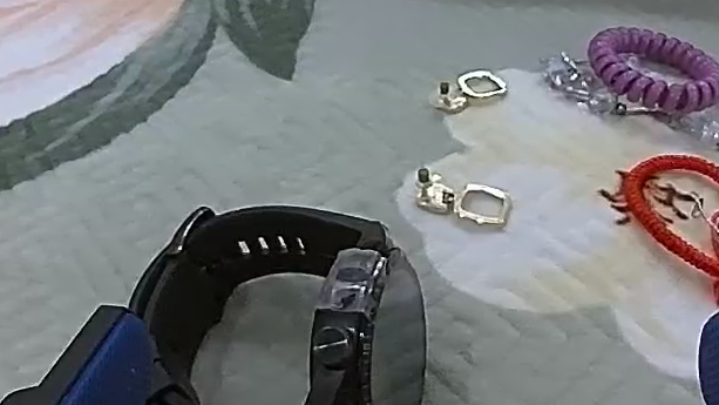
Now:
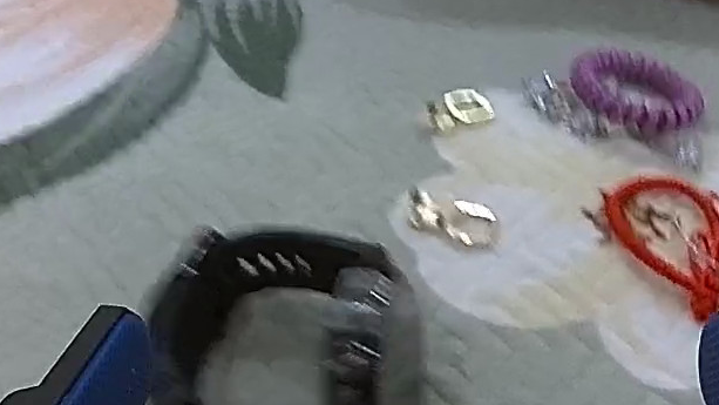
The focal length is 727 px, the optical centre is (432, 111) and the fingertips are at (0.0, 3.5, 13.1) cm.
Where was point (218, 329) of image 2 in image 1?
[217, 314]
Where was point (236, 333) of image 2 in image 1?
[233, 318]
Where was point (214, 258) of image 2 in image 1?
[204, 237]
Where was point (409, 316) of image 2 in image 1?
[410, 300]
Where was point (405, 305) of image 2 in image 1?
[404, 288]
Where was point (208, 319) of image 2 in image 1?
[206, 304]
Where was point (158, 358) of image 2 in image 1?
[152, 347]
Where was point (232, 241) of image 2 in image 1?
[224, 219]
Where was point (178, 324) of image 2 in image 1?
[166, 304]
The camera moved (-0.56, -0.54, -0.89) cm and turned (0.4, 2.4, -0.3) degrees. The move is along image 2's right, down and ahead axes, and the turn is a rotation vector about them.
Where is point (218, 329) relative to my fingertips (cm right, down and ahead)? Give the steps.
Same point in image 1: (217, 314)
Lens distortion: significant, but it mostly cancels in the depth
Corrected for the turn = (217, 314) rotated by (-0.4, -2.4, 0.3) degrees = (182, 321)
Disparity in x = 182 − 218 = -36 px
Pixels from centre = 182 − 432 = -250 px
Depth = (focal length × move right − pixels from centre × move ahead) ÷ disparity = (727 × (-0.56) − (-250) × (-0.89)) ÷ (-36) = (-407.12 − 222.5) ÷ (-36) = -629.62 ÷ (-36) = 17.5 cm
Right of the camera ≈ -5.5 cm
Down from the camera ≈ 5.6 cm
Offset = (right, down, depth) − fingertips = (-5.5, 5.6, 17.5) − (0.0, 3.5, 13.1) = (-5.5, 2.1, 4.4) cm
Would closing now pinch that exact spot? no
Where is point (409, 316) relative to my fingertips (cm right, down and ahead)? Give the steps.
Same point in image 1: (410, 300)
Lens distortion: small
Corrected for the turn = (410, 300) rotated by (-0.4, -2.4, 0.3) degrees = (378, 306)
Disparity in x = 378 − 409 = -31 px
Pixels from centre = 378 − 432 = -54 px
Depth = (focal length × move right − pixels from centre × move ahead) ÷ disparity = (727 × (-0.56) − (-54) × (-0.89)) ÷ (-31) = (-407.12 − 48.06) ÷ (-31) = -455.18 ÷ (-31) = 14.7 cm
Right of the camera ≈ -0.5 cm
Down from the camera ≈ 4.3 cm
Offset = (right, down, depth) − fingertips = (-0.5, 4.3, 14.7) − (0.0, 3.5, 13.1) = (-0.5, 0.8, 1.6) cm
Would closing now pinch that exact spot? maybe
